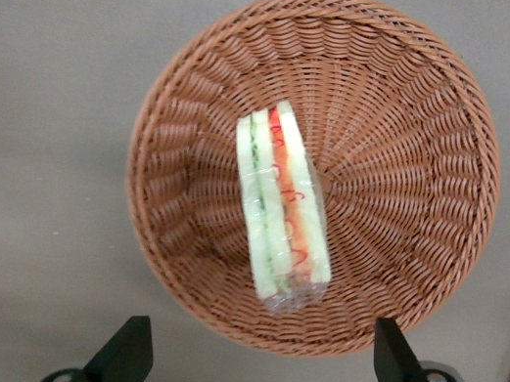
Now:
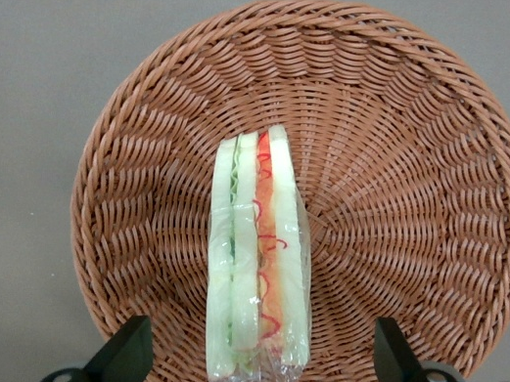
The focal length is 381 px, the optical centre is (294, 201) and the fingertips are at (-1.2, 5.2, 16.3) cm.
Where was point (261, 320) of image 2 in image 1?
[292, 253]
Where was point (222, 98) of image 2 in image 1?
[234, 82]
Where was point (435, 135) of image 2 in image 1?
[414, 93]
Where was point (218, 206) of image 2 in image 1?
[245, 173]
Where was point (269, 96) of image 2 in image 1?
[273, 76]
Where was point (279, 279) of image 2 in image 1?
[302, 222]
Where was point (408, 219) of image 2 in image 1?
[399, 166]
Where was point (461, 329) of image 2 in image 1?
[450, 250]
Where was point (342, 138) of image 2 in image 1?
[337, 105]
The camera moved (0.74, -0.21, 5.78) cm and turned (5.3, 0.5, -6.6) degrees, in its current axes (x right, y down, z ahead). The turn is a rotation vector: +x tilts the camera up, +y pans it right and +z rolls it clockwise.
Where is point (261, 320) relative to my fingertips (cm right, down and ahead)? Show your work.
In image 1: (292, 253)
Lens distortion: small
With the camera's turn undone = (292, 253) rotated by (-5.3, -0.5, 6.6) degrees = (280, 289)
Disparity in y = 289 − 320 = -31 px
Pixels from centre = 289 − 201 = 88 px
Depth = (focal length × move down − pixels from centre × move ahead) / disparity = (381 × (-0.21) − 88 × 5.78) / (-31) = (-80.01 − 508.64) / (-31) = -588.65 / (-31) = 19.0 cm
Right of the camera = (x − centre x) × depth / focal length = (261 − 294) × 19.0 / 381 = -1.6 cm
Down from the camera = (y − centre y) × depth / focal length = (320 − 201) × 19.0 / 381 = 5.9 cm
From the fingertips = (right, down, depth) − fingertips = (-1.6, 5.9, 19.0) − (-1.2, 5.2, 16.3) = (-0.4, 0.7, 2.7) cm
Between the fingers? no
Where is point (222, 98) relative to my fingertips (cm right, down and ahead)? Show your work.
In image 1: (234, 82)
Lens distortion: small
With the camera's turn undone = (234, 82) rotated by (-5.3, -0.5, 6.6) degrees = (244, 113)
Disparity in x = 244 − 222 = 22 px
Pixels from centre = 244 − 294 = -50 px
Depth = (focal length × move right − pixels from centre × move ahead) / disparity = (381 × 0.74 − (-50) × 5.78) / 22 = (281.94 − (-289)) / 22 = 570.94 / 22 = 26.0 cm
Right of the camera = (x − centre x) × depth / focal length = (222 − 294) × 26.0 / 381 = -4.9 cm
Down from the camera = (y − centre y) × depth / focal length = (98 − 201) × 26.0 / 381 = -7.0 cm
From the fingertips = (right, down, depth) − fingertips = (-4.9, -7.0, 26.0) − (-1.2, 5.2, 16.3) = (-3.7, -12.2, 9.7) cm
Between the fingers? no
